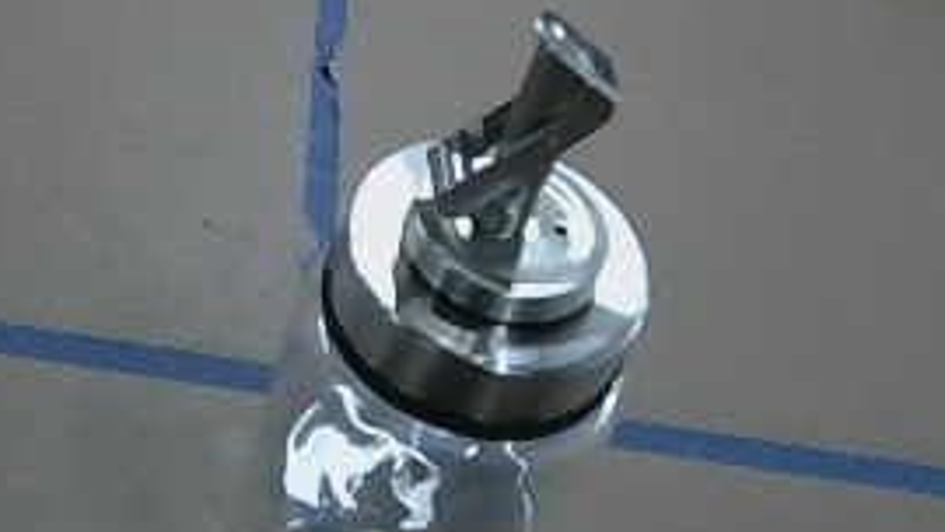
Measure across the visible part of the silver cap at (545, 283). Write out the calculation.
Real span: about 4.8 cm
Opposite edges: (421, 144), (619, 366)
Span in the image = sqrt((619 - 421)^2 + (366 - 144)^2) = 297 px
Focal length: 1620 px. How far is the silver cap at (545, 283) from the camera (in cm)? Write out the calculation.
Distance = focal length * real span / span in the image = 1620 * 4.8 / 297 = 26.2 cm
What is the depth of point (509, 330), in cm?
25.5
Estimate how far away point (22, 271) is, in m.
0.447
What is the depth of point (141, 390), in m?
0.430
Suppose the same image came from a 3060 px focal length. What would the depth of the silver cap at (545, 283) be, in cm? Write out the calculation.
Distance = focal length * real span / span in the image = 3060 * 4.8 / 297 = 49.5 cm
